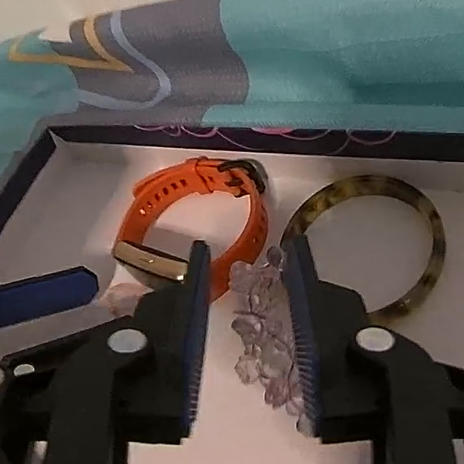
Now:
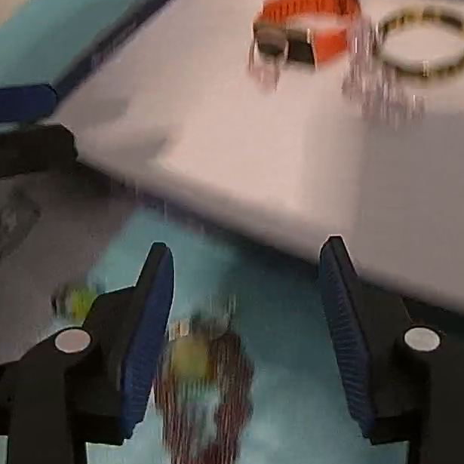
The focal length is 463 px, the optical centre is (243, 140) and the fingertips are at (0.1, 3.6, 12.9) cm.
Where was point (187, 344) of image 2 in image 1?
out of view
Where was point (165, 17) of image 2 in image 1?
[31, 205]
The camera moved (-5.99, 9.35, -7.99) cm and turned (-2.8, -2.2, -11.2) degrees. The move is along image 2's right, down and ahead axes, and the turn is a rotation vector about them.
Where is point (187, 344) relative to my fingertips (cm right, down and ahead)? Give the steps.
In image 1: out of view, so can't triangulate
Estimated depth ~ 16.1 cm
Right of the camera ~ -2.1 cm
Down from the camera ~ 7.6 cm
From the fingertips = (right, down, depth) - fingertips = (-2.1, 7.6, 16.1) - (0.1, 3.6, 12.9) = (-2.2, 4.0, 3.2) cm
Would the fingertips close on that exact spot? no
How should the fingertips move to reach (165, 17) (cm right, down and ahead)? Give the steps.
In image 1: (31, 205)
Lens distortion: large, but it mostly cancels out here
Without the rotation = (31, 205) rotated by (2.8, 2.2, 11.2) degrees = (47, 142)
Disparity in y = 142 - 17 = 125 px
Pixels from centre = 142 - 140 = 2 px
Depth = (focal length * move down - pixels from centre * move ahead) / disparity = (463 * 9.35 - 2 * (-7.99)) / 125 = (4329.05 - (-15.98)) / 125 = 4345.03 / 125 = 34.8 cm
Right of the camera ~ -6.1 cm
Down from the camera ~ -9.6 cm
From the fingertips = (right, down, depth) - fingertips = (-6.1, -9.6, 34.8) - (0.1, 3.6, 12.9) = (-6.2, -13.2, 21.9) cm
Would the fingertips close on that exact spot? no
